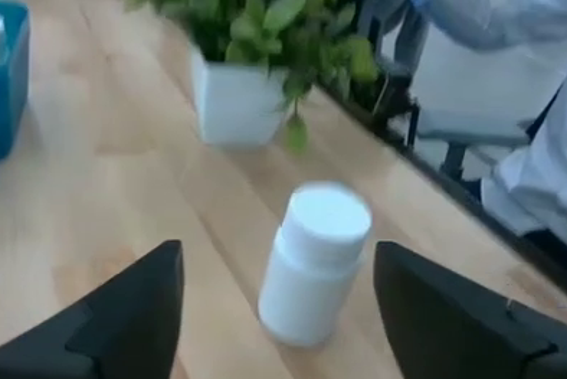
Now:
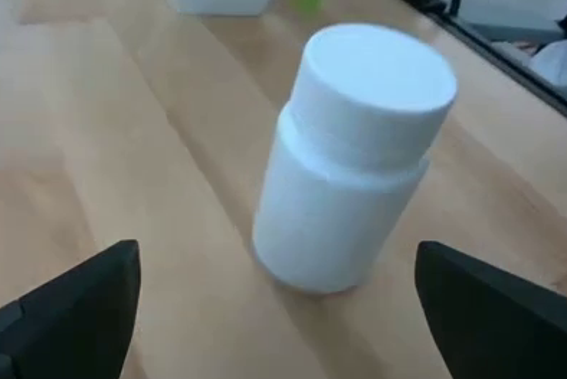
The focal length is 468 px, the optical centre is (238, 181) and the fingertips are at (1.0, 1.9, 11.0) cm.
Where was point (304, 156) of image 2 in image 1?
[290, 260]
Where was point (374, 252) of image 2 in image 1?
[333, 319]
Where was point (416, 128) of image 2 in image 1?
[349, 247]
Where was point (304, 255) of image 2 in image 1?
[291, 320]
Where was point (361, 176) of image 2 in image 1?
[322, 272]
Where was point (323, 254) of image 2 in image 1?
[302, 319]
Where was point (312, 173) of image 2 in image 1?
[294, 269]
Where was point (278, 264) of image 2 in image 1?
[275, 325]
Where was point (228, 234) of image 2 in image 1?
[243, 306]
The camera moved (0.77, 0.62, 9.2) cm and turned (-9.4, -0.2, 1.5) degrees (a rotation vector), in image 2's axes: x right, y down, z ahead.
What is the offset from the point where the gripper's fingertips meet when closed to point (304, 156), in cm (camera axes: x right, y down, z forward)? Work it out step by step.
Same point in image 1: (290, 260)
Lens distortion: small
Without the rotation = (290, 260) rotated by (9.4, 0.2, -1.5) degrees = (292, 181)
Disparity in y = 181 - 156 = 25 px
Pixels from centre = 181 - 181 = 0 px
Depth = (focal length * move down - pixels from centre * move ahead) / disparity = (468 * 0.62 - 0 * 9.2) / 25 = (290.16 - 0) / 25 = 290.16 / 25 = 11.6 cm
Right of the camera = (x - centre x) * depth / focal length = (304 - 238) * 11.6 / 468 = 1.6 cm
Down from the camera = (y - centre y) * depth / focal length = (156 - 181) * 11.6 / 468 = -0.6 cm
Offset = (right, down, depth) - fingertips = (1.6, -0.6, 11.6) - (1.0, 1.9, 11.0) = (0.6, -2.5, 0.6) cm
Between the fingers? no
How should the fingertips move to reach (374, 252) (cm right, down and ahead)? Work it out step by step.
Same point in image 1: (333, 319)
Lens distortion: small
Without the rotation = (333, 319) rotated by (9.4, 0.2, -1.5) degrees = (334, 236)
Disparity in x = 334 - 374 = -40 px
Pixels from centre = 334 - 238 = 96 px
Depth = (focal length * move right - pixels from centre * move ahead) / disparity = (468 * 0.77 - 96 * 9.2) / (-40) = (360.36 - 883.2) / (-40) = -522.84 / (-40) = 13.1 cm
Right of the camera = (x - centre x) * depth / focal length = (374 - 238) * 13.1 / 468 = 3.8 cm
Down from the camera = (y - centre y) * depth / focal length = (252 - 181) * 13.1 / 468 = 2.0 cm
Offset = (right, down, depth) - fingertips = (3.8, 2.0, 13.1) - (1.0, 1.9, 11.0) = (2.8, 0.1, 2.1) cm
Between the fingers? no
